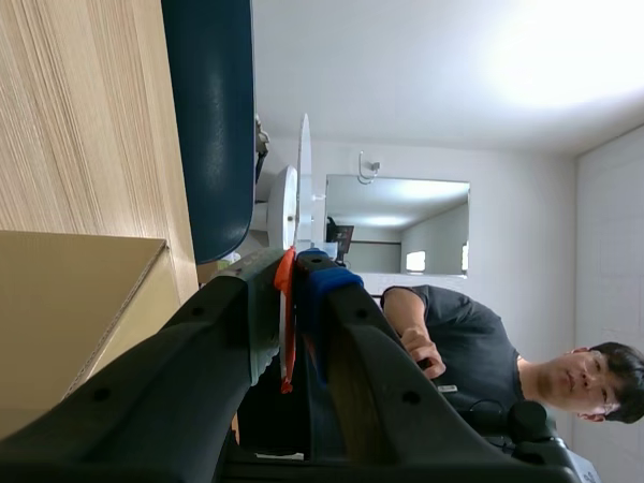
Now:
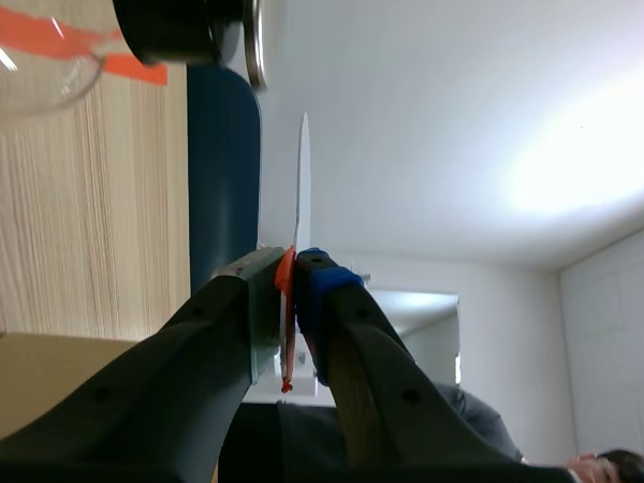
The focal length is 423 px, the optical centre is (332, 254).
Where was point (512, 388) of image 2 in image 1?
[517, 275]
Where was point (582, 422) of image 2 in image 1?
[582, 306]
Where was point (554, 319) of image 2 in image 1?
[566, 207]
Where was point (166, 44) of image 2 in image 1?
moved
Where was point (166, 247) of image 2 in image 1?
[149, 131]
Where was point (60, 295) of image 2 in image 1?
[18, 186]
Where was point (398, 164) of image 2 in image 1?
[411, 37]
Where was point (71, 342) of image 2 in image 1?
[27, 240]
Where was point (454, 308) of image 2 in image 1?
[465, 196]
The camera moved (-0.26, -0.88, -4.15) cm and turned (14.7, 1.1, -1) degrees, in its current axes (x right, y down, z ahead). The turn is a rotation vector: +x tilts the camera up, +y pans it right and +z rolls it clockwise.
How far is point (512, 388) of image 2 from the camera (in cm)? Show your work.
Match in image 1: (517, 275)
Lens distortion: small
Corrected for the turn = (517, 275) rotated by (-14.7, -1.1, 1) degrees = (515, 390)
Shift in x = 515 − 512 = 3 px, too small to triangulate
Depth ≈ 256.8 cm
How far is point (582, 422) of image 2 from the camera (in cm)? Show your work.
Match in image 1: (582, 306)
Lens distortion: small
Corrected for the turn = (582, 306) rotated by (-14.7, -1.1, 1) degrees = (586, 426)
Shift in x = 586 − 582 = 4 px, too small to triangulate
Depth ≈ 243.0 cm
